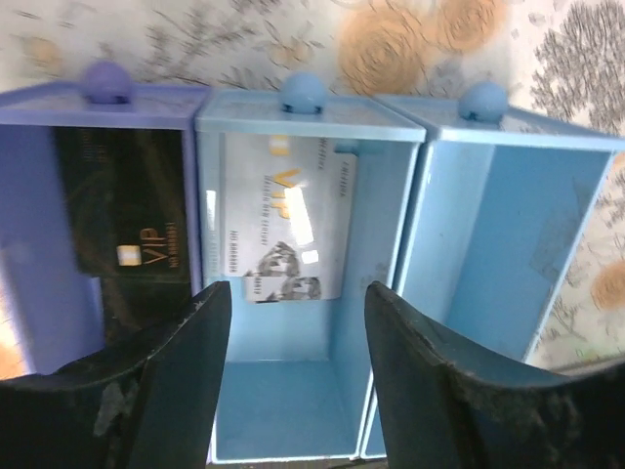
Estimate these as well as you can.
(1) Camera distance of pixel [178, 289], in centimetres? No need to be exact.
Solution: 22
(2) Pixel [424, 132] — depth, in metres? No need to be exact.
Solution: 0.14
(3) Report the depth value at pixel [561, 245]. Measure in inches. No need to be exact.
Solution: 7
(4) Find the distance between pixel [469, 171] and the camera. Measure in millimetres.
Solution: 229
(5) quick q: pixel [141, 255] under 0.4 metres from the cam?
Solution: yes
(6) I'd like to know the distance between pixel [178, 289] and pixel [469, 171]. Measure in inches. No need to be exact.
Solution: 7
